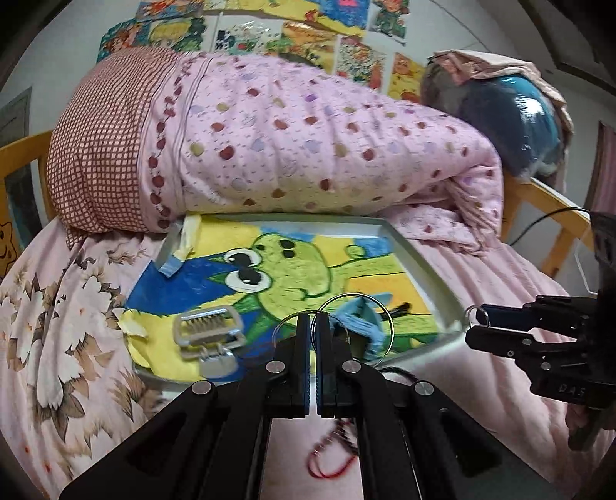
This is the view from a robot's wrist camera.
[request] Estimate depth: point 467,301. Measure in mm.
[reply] 301 mm
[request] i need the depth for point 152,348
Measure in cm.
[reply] 16.2 cm
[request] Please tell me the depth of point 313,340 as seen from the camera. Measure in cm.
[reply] 10.5 cm
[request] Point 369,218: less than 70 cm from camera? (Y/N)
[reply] Y
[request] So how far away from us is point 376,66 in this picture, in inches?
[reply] 33.2 in
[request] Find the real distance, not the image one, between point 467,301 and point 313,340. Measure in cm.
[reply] 31.2 cm
